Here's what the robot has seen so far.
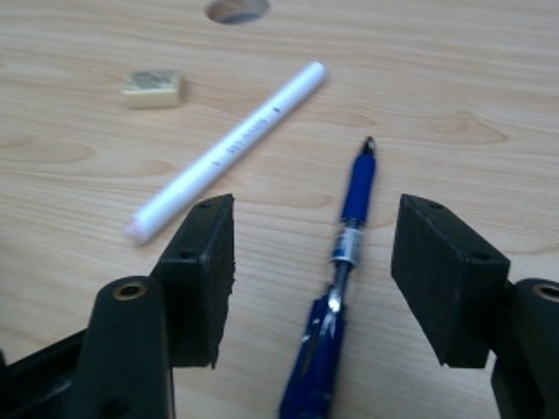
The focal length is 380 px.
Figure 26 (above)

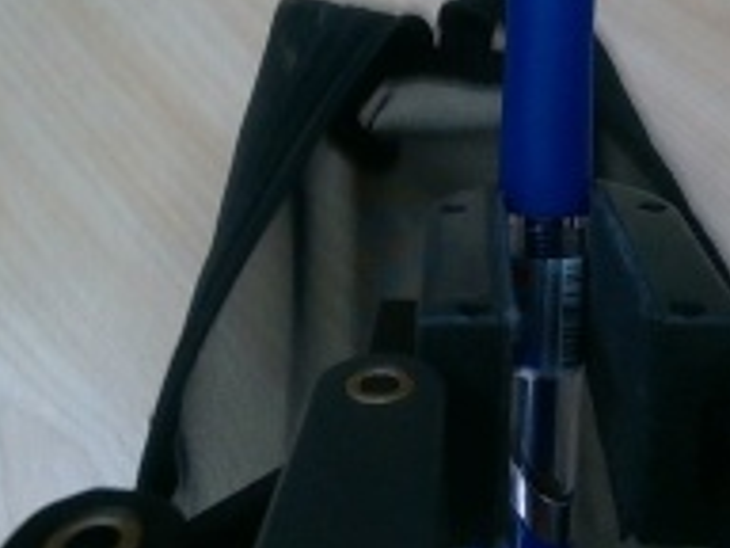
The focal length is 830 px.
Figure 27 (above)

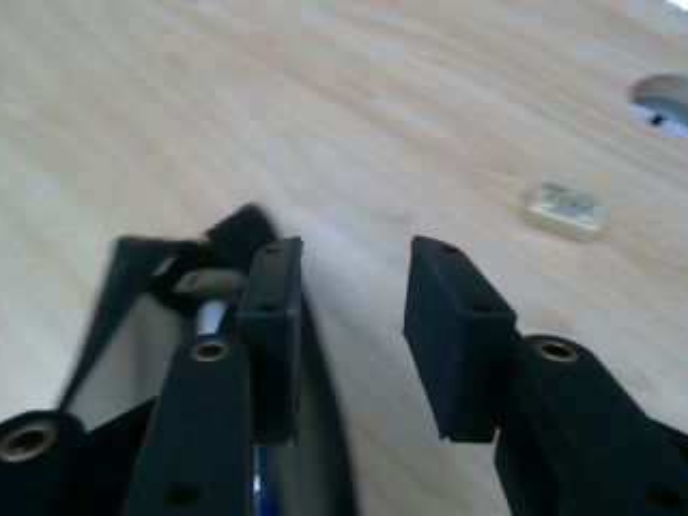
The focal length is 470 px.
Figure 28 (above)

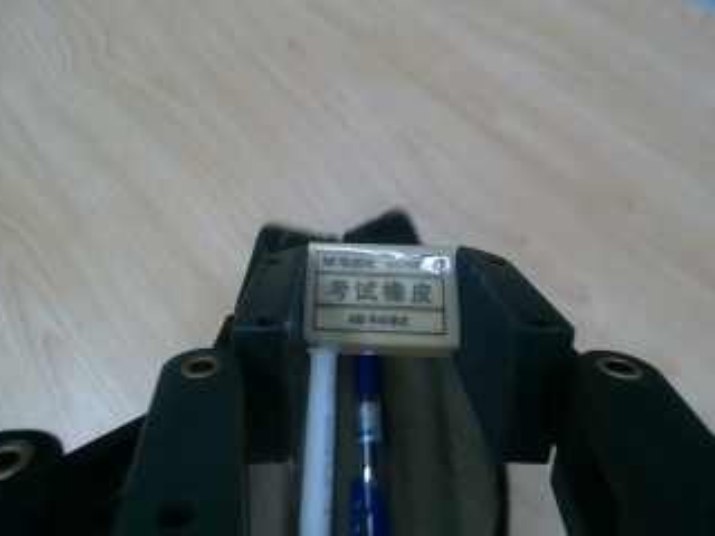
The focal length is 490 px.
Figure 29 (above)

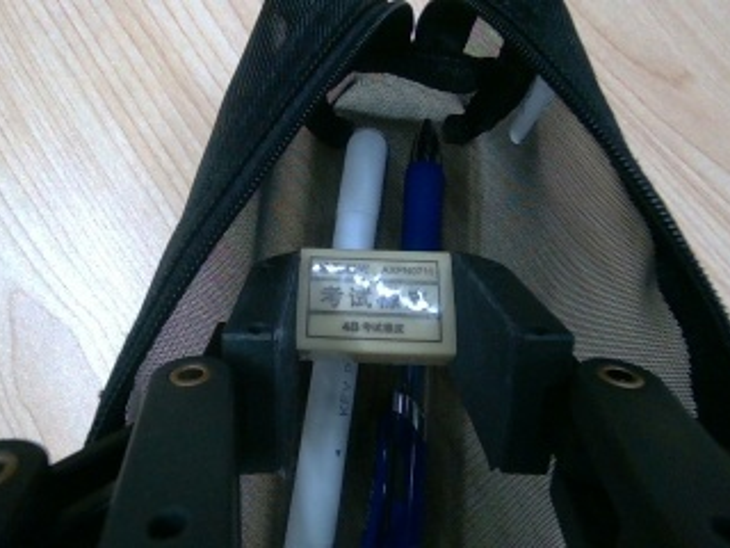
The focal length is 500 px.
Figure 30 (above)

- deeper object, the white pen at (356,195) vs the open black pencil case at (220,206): The white pen
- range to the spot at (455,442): 14.5 centimetres
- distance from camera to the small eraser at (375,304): 9.6 centimetres
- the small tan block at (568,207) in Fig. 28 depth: 23.8 centimetres
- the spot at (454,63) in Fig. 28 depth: 31.1 centimetres
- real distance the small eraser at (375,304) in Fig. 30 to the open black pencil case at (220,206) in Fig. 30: 3.5 centimetres
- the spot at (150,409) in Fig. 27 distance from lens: 21.0 centimetres
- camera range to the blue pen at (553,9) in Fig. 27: 9.3 centimetres
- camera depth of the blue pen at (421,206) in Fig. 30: 15.1 centimetres
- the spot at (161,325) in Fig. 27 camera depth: 21.8 centimetres
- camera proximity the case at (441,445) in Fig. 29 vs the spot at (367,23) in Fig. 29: The case at (441,445) in Fig. 29
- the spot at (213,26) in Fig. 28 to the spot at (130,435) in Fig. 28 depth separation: 27.6 centimetres
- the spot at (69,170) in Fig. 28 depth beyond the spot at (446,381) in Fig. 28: 19.4 centimetres
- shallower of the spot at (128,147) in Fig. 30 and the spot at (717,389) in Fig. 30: The spot at (717,389) in Fig. 30
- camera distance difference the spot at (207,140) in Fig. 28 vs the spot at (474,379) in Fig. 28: 20.6 centimetres
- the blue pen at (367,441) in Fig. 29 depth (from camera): 20.7 centimetres
